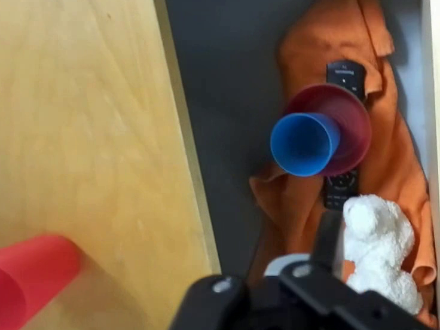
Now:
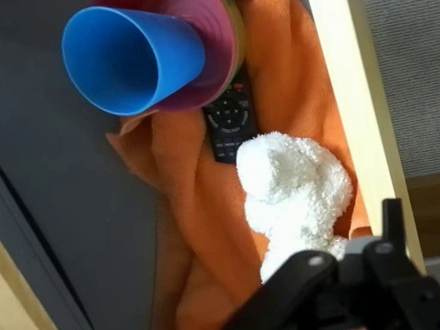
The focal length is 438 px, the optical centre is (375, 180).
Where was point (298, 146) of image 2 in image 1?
[388, 206]
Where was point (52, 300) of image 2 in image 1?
hidden
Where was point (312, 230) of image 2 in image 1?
[391, 263]
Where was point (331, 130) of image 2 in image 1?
[404, 197]
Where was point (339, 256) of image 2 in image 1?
[405, 284]
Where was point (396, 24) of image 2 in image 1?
hidden
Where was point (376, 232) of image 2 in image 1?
out of view
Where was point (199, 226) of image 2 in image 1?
[300, 251]
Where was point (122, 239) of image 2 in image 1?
[229, 252]
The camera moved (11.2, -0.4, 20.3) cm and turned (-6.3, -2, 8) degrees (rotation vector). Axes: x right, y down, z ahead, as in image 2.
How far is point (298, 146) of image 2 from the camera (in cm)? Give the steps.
Match in image 1: (388, 206)
Lens distortion: small
Corrected for the turn = (388, 206) rotated by (6.3, 2, -8) degrees = (403, 155)
Shift in x = 403 − 298 = 105 px
Pixels from centre = 403 − 375 = 28 px
Depth = (focal length × move right − pixels from centre × move ahead) / shift = (438 × 11.2 − 28 × 20.3) / 105 = (4905.6 − 568.4) / 105 = 4337.2 / 105 = 41.3 cm
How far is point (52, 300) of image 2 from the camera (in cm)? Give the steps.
Match in image 1: hidden, so can't triangulate
Depth by eye ≈ 56.8 cm
